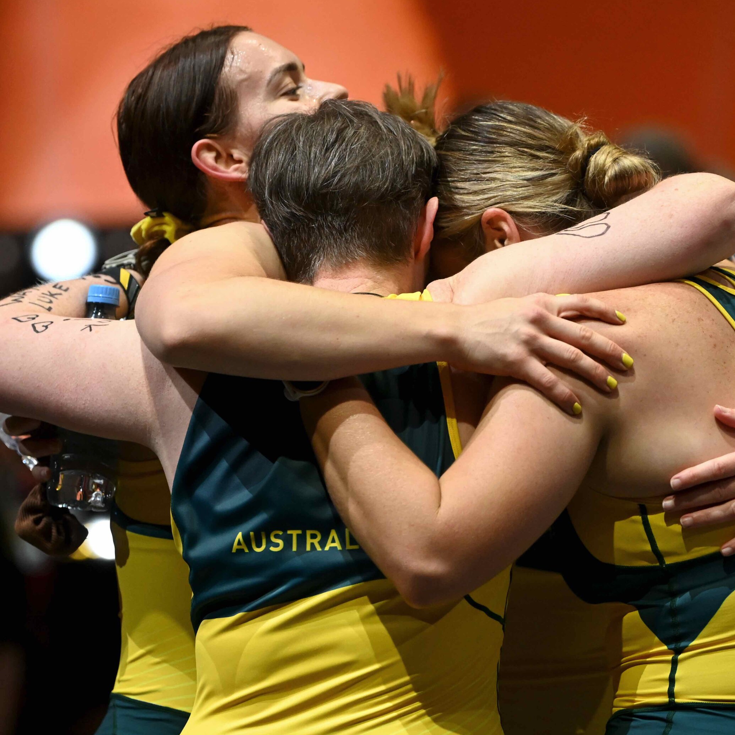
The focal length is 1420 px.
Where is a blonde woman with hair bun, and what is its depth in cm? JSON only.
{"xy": [618, 528], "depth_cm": 126.4}
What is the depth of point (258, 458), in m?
1.204
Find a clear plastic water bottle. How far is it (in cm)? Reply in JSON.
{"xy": [83, 450], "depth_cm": 148.1}
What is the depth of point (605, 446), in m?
1.212
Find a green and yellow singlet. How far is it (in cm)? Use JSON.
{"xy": [717, 597], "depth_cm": 123.8}
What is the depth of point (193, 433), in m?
1.219
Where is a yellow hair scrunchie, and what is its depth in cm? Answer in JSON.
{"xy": [159, 228], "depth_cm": 156.5}
